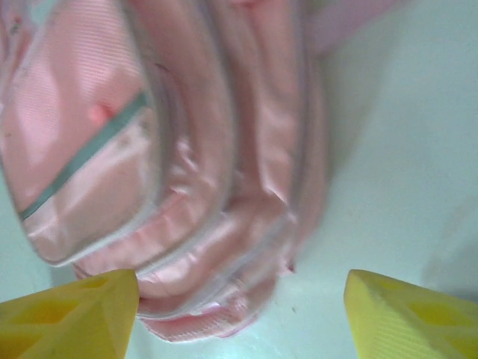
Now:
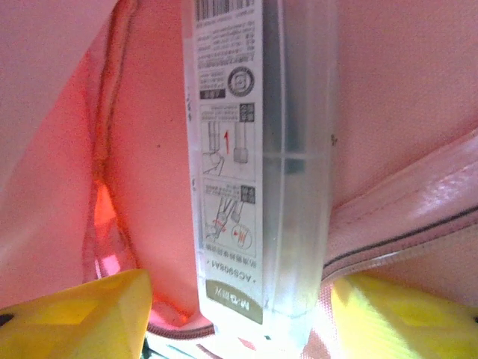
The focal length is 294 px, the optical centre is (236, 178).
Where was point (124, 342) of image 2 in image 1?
on the gripper
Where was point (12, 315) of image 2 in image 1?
on the gripper
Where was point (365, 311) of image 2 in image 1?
on the gripper
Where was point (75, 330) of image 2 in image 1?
on the gripper
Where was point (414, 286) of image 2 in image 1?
moved
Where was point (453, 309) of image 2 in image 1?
on the gripper
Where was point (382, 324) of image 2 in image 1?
on the gripper
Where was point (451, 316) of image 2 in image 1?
on the gripper
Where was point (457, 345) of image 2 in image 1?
on the gripper
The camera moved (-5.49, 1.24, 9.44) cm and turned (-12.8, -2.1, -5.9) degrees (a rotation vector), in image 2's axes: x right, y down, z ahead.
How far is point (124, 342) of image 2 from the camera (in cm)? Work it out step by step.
Same point in image 1: it moves with the camera, so can't triangulate
Depth by eye ≈ 7.3 cm
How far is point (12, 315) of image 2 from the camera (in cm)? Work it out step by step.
Same point in image 1: it moves with the camera, so can't triangulate
Depth by eye ≈ 6.4 cm
